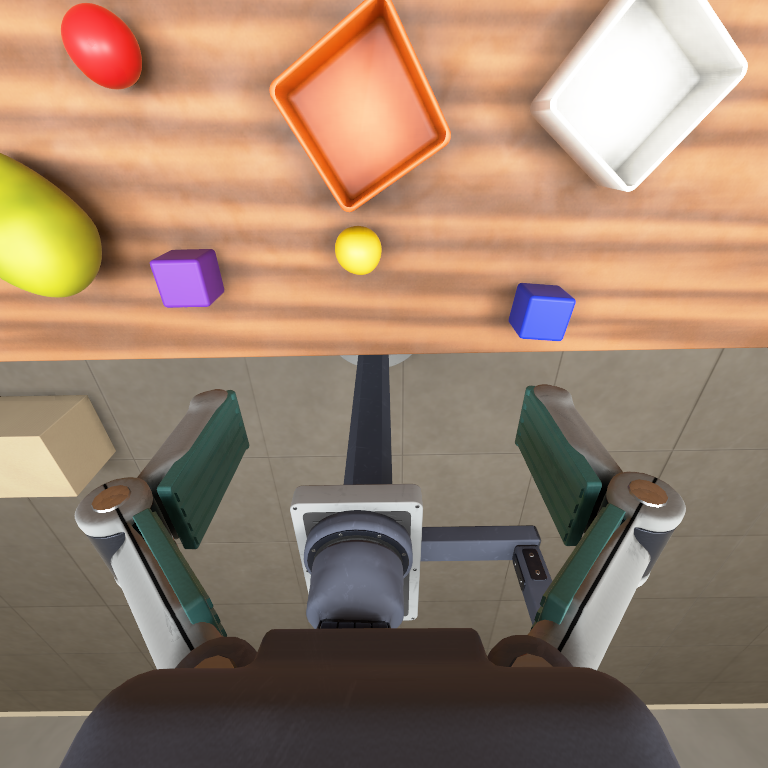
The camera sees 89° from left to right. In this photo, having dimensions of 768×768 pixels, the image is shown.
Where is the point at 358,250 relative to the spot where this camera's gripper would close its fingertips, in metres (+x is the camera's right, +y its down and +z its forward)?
(-0.021, -0.128, 0.205)

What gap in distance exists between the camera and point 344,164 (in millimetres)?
340

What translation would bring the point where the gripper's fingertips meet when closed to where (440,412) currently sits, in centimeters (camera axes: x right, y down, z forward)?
(23.5, 10.7, 146.8)

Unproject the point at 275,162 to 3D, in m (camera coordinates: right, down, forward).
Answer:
(-0.096, -0.196, 0.342)

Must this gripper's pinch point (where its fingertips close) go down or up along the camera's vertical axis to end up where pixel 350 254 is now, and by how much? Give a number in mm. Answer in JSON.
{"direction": "up", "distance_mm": 125}

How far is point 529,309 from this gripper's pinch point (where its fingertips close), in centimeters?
28.4

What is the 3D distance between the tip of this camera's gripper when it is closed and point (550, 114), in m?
0.289

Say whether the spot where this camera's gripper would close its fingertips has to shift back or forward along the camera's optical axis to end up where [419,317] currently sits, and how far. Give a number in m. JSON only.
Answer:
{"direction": "forward", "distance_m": 0.285}

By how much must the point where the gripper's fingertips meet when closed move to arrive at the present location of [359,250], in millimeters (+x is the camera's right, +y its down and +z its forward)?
(-20, -128, 205)

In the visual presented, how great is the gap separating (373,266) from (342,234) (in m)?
0.039

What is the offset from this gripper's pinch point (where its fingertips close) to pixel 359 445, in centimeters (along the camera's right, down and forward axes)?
(-4.8, 11.2, 63.6)

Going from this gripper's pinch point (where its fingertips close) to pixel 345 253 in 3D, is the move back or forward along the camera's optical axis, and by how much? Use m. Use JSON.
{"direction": "forward", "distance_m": 0.209}

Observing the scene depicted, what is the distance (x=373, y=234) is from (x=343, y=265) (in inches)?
1.52

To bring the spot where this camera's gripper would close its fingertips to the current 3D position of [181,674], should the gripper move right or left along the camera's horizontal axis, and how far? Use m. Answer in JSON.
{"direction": "left", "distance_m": 0.025}

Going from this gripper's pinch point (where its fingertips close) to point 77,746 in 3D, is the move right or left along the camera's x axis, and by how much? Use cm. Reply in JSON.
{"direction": "left", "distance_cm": 3.3}

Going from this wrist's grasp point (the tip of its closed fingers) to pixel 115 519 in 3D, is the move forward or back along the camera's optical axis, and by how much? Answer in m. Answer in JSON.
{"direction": "back", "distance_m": 0.051}

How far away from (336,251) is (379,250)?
1.55 inches

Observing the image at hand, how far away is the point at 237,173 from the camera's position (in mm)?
347

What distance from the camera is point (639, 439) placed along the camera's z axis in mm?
1684

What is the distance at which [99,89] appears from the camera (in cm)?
31.5
